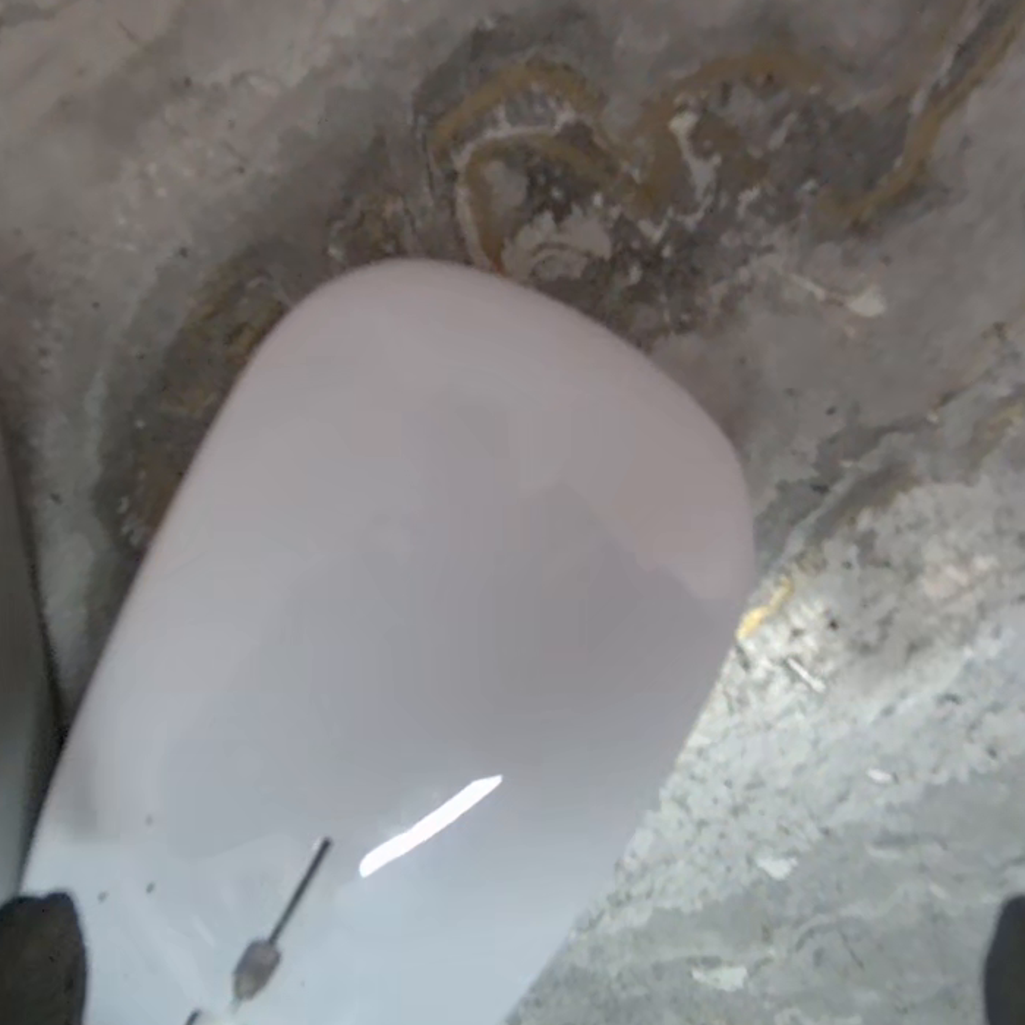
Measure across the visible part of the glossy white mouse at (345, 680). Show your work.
Actual size ≈ 5.4 cm
Endpoints: (138, 575), (636, 829)
Size in the image = √((636 − 138)² + (829 − 575)²) = 559 px
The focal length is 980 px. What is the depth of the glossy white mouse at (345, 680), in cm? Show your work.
Depth = focal length × actual size ÷ size in the image = 980 × 5.4 ÷ 559 = 9.5 cm
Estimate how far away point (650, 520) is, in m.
0.09
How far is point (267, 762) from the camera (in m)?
0.10
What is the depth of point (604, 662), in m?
0.09
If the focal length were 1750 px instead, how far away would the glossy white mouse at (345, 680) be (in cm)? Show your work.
Depth = focal length × actual size ÷ size in the image = 1750 × 5.4 ÷ 559 = 16.9 cm
